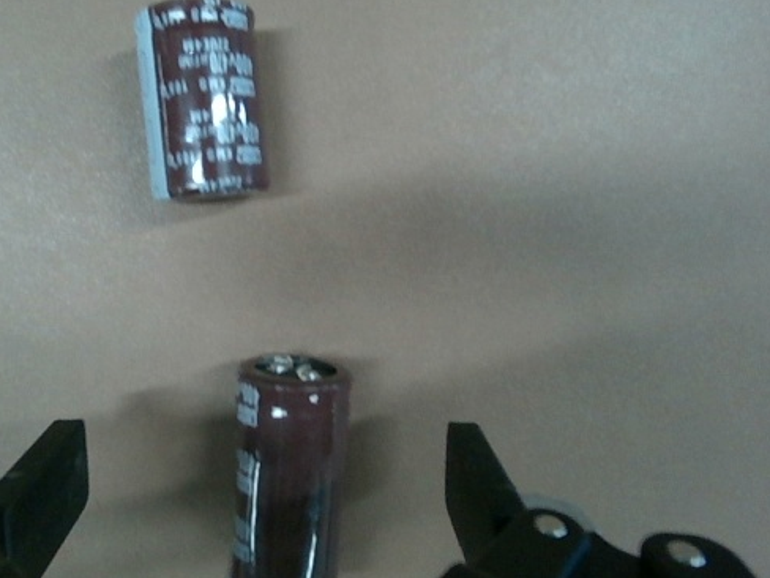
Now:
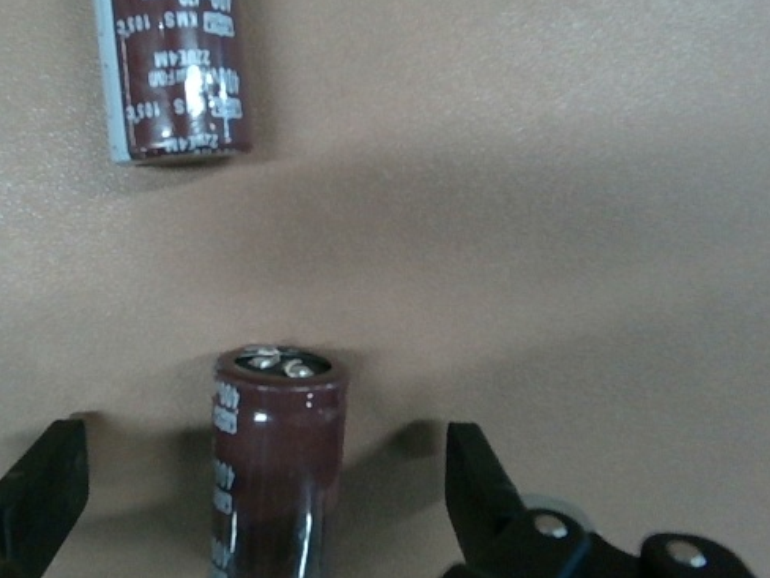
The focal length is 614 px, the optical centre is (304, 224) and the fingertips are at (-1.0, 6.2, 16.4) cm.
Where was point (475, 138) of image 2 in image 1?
[460, 175]
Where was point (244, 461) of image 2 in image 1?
[263, 450]
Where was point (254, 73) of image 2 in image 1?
[270, 121]
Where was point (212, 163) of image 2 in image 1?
[235, 198]
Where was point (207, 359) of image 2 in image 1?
[230, 365]
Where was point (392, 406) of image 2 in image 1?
[391, 407]
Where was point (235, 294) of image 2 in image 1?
[254, 310]
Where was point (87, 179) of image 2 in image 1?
[128, 211]
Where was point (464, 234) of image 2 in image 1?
[451, 258]
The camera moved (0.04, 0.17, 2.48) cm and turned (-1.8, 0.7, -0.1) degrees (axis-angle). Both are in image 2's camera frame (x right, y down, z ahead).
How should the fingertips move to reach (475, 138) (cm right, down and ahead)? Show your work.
Same point in image 1: (460, 175)
Lens distortion: small
Without the rotation = (460, 175) rotated by (1.8, -0.7, 0.1) degrees = (453, 156)
Parallax in x = 453 − 475 = -22 px
Pixels from centre = 453 − 304 = 149 px
Depth = (focal length × move right − pixels from centre × move ahead) / parallax = (614 × 0.04 − 149 × 2.48) / (-22) = (24.56 − 369.52) / (-22) = -344.96 / (-22) = 15.7 cm
Right of the camera = (x − centre x) × depth / focal length = (475 − 304) × 15.7 / 614 = 4.4 cm
Down from the camera = (y − centre y) × depth / focal length = (138 − 224) × 15.7 / 614 = -2.2 cm
Offset = (right, down, depth) − fingertips = (4.4, -2.2, 15.7) − (-1.0, 6.2, 16.4) = (5.4, -8.4, -0.7) cm
Between the fingers? no
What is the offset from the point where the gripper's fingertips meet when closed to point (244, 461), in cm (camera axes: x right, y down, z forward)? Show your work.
Same point in image 1: (263, 450)
Lens distortion: small
Without the rotation = (263, 450) rotated by (1.8, -0.7, 0.1) degrees = (256, 428)
Parallax in y = 428 − 461 = -33 px
Pixels from centre = 428 − 224 = 204 px
Depth = (focal length × move down − pixels from centre × move ahead) / parallax = (614 × 0.17 − 204 × 2.48) / (-33) = (104.38 − 505.92) / (-33) = -401.54 / (-33) = 12.2 cm
Right of the camera = (x − centre x) × depth / focal length = (244 − 304) × 12.2 / 614 = -1.2 cm
Down from the camera = (y − centre y) × depth / focal length = (461 − 224) × 12.2 / 614 = 4.7 cm
Offset = (right, down, depth) − fingertips = (-1.2, 4.7, 12.2) − (-1.0, 6.2, 16.4) = (-0.2, -1.5, -4.2) cm
Between the fingers? no
